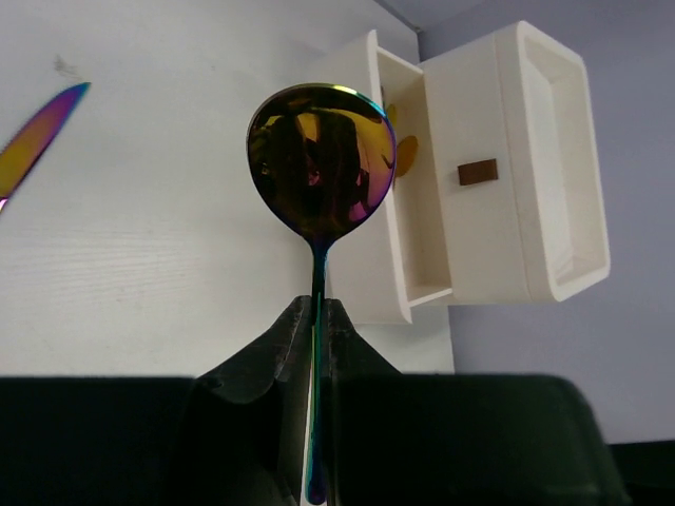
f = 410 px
What distance separates the open drawer located at (363, 274) from the surface at (244, 22) in inches? -> My estimate is 12.1 in.
What distance separates the iridescent spoon located at (321, 161) from the surface at (245, 362) in inches? -> My estimate is 2.4 in.
What distance separates the desk located at (158, 244) from the surface at (632, 27) in inches? -> My estimate is 29.3 in.
What distance separates the surface at (182, 130) from the surface at (319, 47) in inches? -> My estimate is 10.4 in.
What distance separates the surface at (166, 96) from the surface at (597, 132) in inches? -> My estimate is 25.4 in.
Compute the depth of the open drawer located at (363, 274) in camera coordinates. (in inches) -> That's 15.1 in.
What's the distance to the desk located at (158, 244) from the camera position in inches? -> Depth: 13.7 in.
From where this photo was taken, how far away is the iridescent spoon located at (321, 161) in inches? -> 4.7 in from the camera.
